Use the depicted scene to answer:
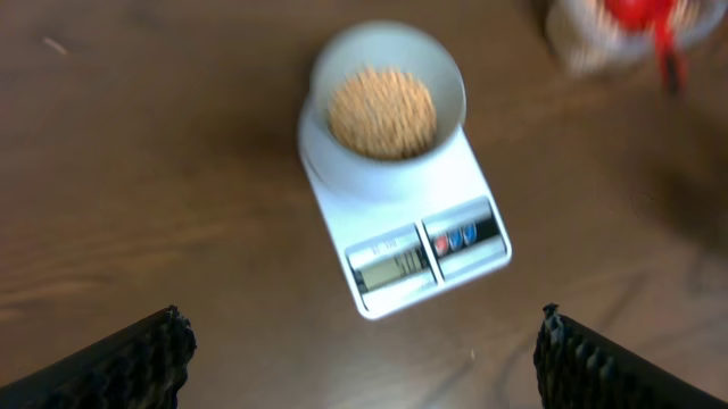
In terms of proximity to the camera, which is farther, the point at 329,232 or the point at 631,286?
the point at 631,286

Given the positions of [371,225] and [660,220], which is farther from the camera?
[660,220]

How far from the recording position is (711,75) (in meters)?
0.432

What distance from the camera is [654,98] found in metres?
0.416

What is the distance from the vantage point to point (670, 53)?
33.0 centimetres

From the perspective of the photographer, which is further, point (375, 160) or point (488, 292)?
point (488, 292)

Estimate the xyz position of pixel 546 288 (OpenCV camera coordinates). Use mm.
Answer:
(172, 79, 351)

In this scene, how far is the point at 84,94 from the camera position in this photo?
0.344 m

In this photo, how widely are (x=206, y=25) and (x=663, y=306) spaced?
53.7 centimetres

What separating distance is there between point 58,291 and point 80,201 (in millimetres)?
77

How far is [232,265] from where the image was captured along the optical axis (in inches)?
12.76

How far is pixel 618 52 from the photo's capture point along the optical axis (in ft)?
1.125

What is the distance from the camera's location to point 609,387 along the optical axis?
2.81 inches

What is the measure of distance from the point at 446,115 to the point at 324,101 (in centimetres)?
10.2

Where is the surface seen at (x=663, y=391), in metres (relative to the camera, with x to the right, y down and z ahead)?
(0.049, 0.031, 0.060)

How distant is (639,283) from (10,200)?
58.5cm

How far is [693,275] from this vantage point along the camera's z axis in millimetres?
370

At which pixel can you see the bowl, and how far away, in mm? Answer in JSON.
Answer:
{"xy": [451, 88], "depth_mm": 303}
